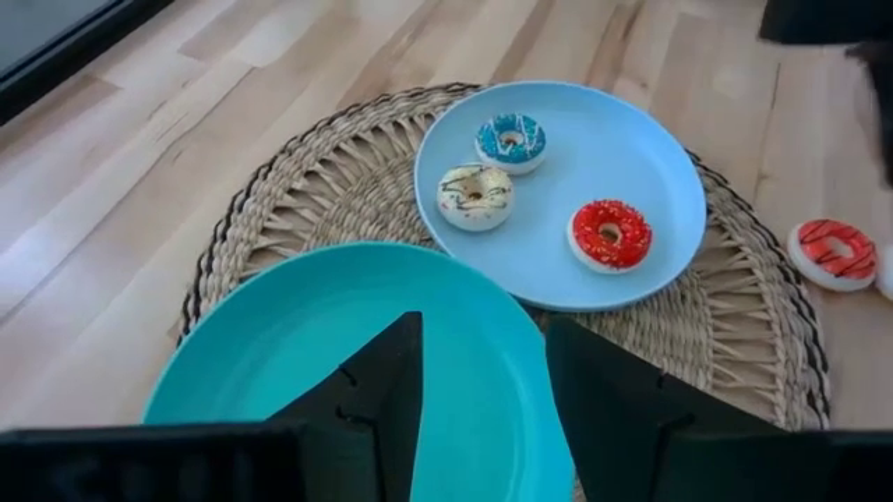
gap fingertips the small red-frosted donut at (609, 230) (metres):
0.203
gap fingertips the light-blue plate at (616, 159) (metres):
0.261
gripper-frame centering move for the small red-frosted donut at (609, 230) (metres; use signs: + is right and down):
0.090, 0.028
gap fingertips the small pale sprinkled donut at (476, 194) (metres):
0.197
